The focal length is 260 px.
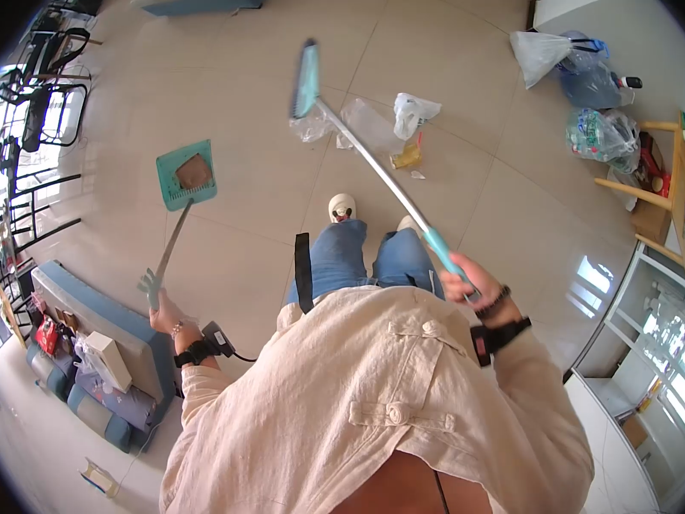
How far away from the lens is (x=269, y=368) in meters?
0.198

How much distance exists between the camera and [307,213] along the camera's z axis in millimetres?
1177

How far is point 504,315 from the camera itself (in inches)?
13.44

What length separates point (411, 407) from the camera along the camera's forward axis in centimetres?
15.9

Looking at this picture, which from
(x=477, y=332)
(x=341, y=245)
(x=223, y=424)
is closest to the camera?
(x=223, y=424)

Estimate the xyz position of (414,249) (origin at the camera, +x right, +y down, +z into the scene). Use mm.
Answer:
(186, -21, 666)

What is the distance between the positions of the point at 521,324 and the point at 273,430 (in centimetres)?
36.8

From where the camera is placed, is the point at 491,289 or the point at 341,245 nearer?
the point at 491,289

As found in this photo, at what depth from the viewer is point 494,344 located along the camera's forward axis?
334 mm

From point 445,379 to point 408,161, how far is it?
1.013 meters

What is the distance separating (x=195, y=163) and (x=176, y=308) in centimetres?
73.1

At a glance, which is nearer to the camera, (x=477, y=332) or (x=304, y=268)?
(x=477, y=332)

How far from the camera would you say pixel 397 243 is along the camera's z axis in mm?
736

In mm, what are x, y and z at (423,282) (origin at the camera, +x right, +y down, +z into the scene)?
(178, 56, 555)

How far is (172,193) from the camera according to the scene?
0.915 metres

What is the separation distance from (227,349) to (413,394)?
1.169ft

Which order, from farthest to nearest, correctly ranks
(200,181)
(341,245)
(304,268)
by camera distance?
(200,181)
(341,245)
(304,268)

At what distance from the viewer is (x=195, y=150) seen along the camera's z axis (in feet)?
2.893

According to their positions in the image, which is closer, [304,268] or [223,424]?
[223,424]

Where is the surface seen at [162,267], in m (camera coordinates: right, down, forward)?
(-0.399, 0.020, 0.481)

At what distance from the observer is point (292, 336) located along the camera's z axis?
0.735 feet

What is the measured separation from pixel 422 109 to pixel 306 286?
0.879m

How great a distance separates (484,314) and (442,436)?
281mm
